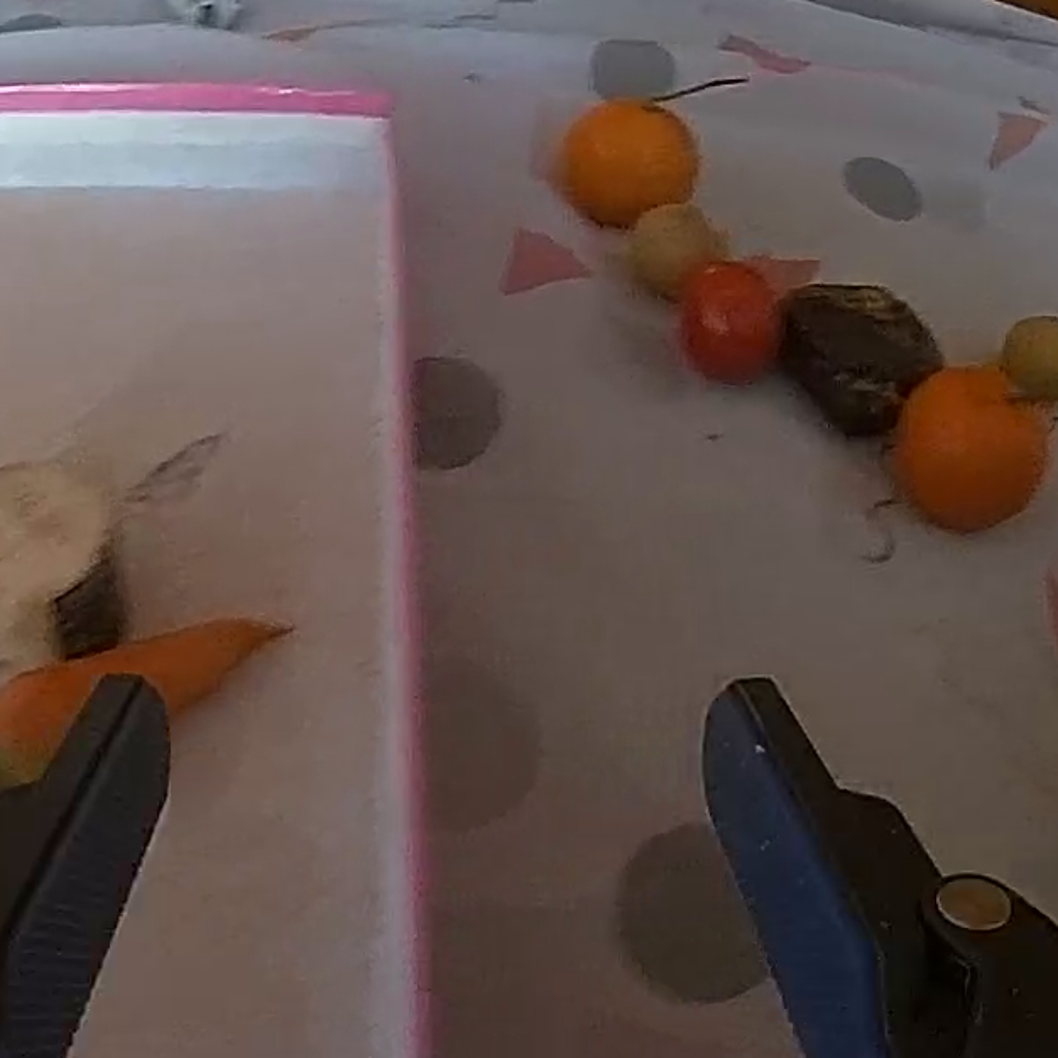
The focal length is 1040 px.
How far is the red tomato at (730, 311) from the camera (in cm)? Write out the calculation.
Physical size ≈ 2.9 cm
Edges: (730, 262), (730, 381)
Apparent size = 381 − 262 = 119 px
Depth = focal length × physical size / apparent size = 1040 × 2.9 / 119 = 25.3 cm
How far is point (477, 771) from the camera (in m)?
0.168
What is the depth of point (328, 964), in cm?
13.9
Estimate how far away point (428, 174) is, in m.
0.291
